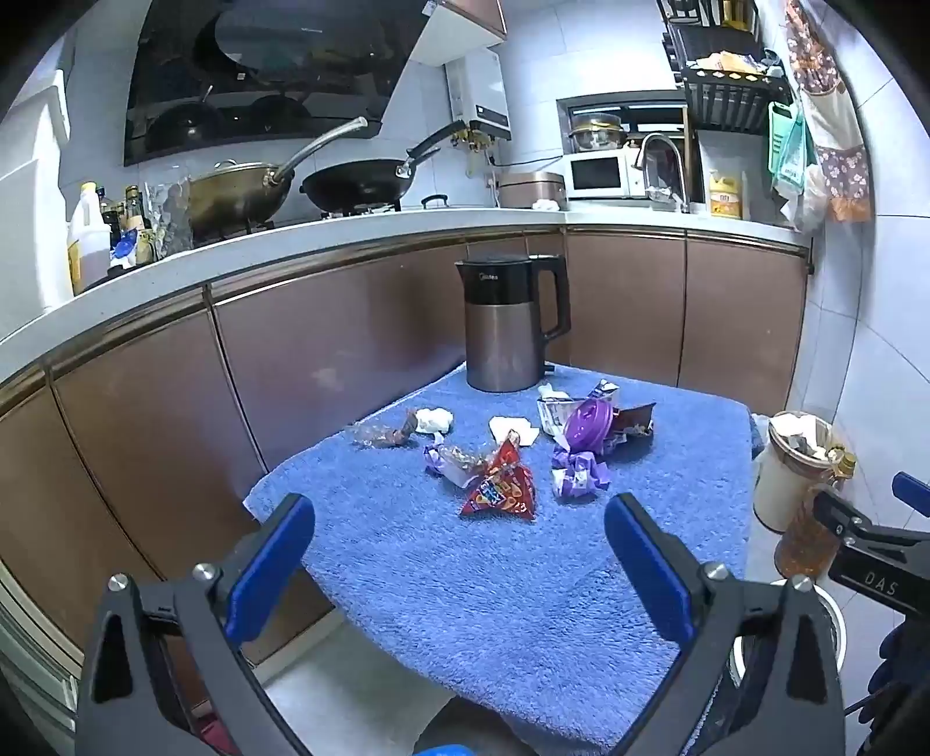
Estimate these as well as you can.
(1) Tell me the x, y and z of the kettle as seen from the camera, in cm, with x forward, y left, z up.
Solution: [62.2, -8.0, 9.0]
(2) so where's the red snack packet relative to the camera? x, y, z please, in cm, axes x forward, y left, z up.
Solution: [36.9, -4.8, -10.5]
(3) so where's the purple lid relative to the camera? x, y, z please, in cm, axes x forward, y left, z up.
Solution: [42.2, -16.0, -4.0]
